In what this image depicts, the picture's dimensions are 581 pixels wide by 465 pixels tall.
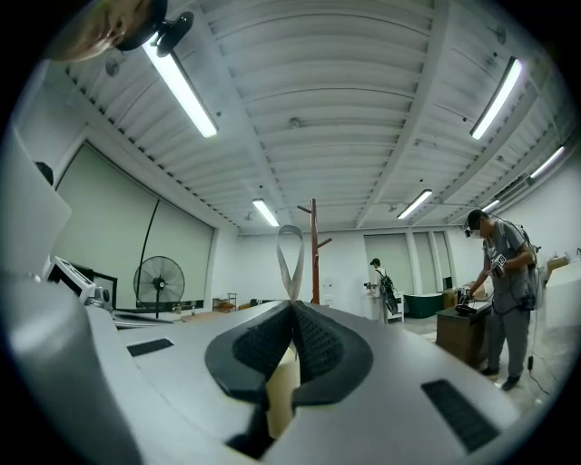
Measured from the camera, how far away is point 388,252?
4572 millimetres

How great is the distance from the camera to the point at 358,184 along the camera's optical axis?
2914 millimetres

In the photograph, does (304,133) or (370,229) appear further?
(370,229)

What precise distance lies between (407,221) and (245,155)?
5.833 metres

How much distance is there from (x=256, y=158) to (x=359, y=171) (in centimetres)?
201.5

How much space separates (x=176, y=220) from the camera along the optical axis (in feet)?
10.254

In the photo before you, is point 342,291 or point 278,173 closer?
point 278,173

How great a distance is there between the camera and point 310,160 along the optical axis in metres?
2.336

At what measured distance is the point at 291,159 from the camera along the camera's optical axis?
7.638 ft

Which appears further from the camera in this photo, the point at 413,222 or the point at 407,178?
the point at 413,222

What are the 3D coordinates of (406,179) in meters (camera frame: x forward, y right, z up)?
(2.519, 2.653, 1.313)

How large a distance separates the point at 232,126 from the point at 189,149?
41.06 inches

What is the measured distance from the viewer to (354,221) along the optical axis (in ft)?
15.637

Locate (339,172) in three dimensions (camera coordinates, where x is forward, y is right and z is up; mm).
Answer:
(2585, 982, 1307)

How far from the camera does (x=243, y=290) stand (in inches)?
198.94

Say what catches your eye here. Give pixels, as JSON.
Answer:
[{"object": "rack", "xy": [314, 255]}]

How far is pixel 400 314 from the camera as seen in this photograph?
10.678 feet

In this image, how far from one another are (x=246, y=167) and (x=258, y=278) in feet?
13.214
